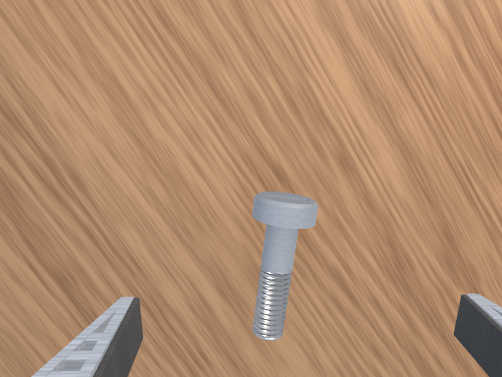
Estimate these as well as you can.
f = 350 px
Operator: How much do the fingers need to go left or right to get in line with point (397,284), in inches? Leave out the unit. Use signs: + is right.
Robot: +1.9
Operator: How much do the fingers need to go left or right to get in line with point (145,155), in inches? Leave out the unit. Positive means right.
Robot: -2.0
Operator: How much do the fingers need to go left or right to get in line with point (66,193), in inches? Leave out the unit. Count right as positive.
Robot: -3.2
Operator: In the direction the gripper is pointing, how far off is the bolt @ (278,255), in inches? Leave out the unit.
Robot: 1.4
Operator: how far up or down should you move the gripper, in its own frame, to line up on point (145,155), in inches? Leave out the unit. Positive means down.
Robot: -1.2
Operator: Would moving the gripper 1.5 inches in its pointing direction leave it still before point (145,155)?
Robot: Yes.
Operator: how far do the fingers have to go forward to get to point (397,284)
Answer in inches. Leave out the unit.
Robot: 2.0
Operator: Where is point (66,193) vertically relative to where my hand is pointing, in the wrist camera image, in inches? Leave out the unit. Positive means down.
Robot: -0.6
